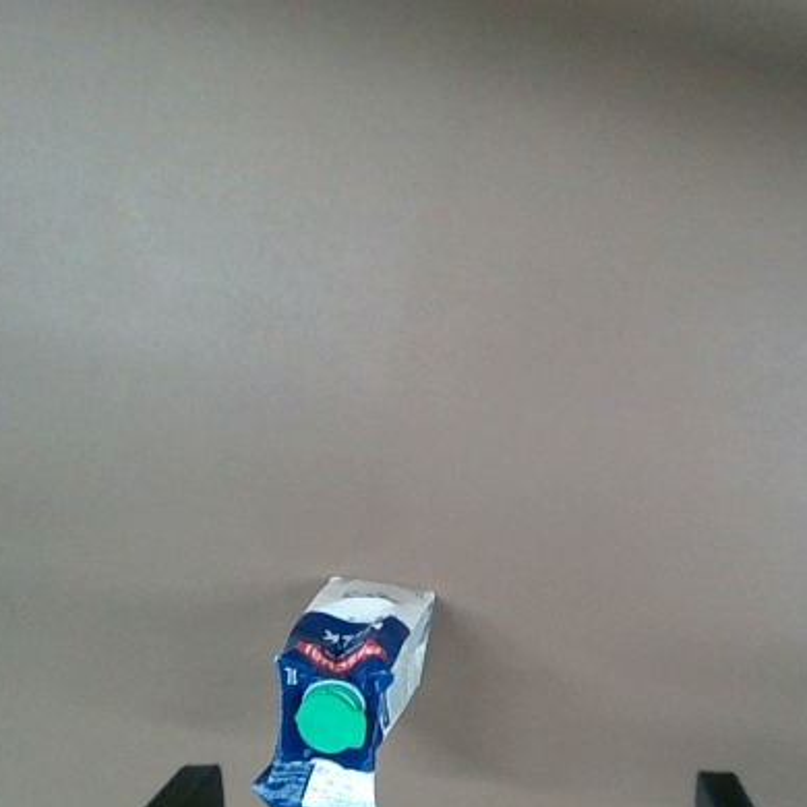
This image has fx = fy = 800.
Operator: How much is the width of the green cap?
Robot: 3.4 cm
Operator: Camera distance of the green cap?
Robot: 38.3 cm
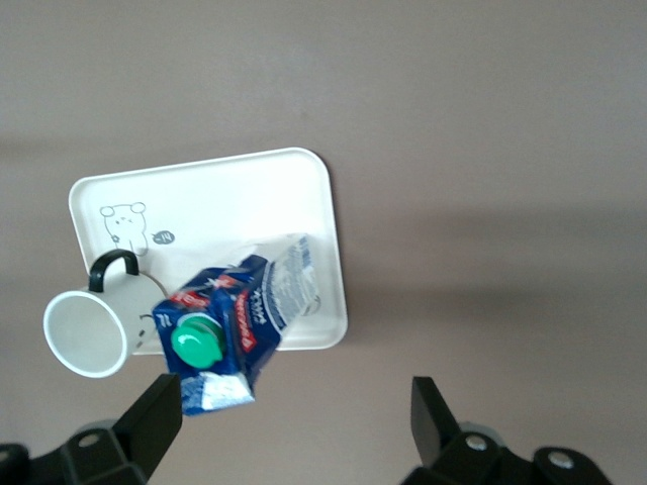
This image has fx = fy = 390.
Operator: How much is the width of the white cup?
Robot: 8.2 cm
Operator: Camera distance of the white cup?
Robot: 45.1 cm
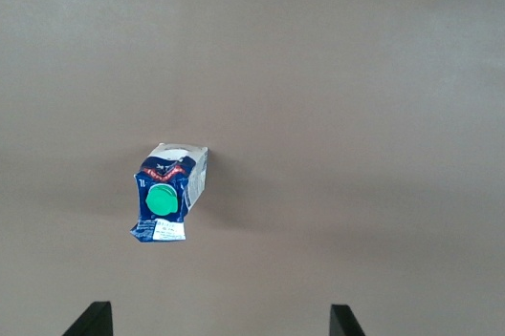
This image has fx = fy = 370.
Operator: Camera distance of the green cap?
Robot: 39.5 cm
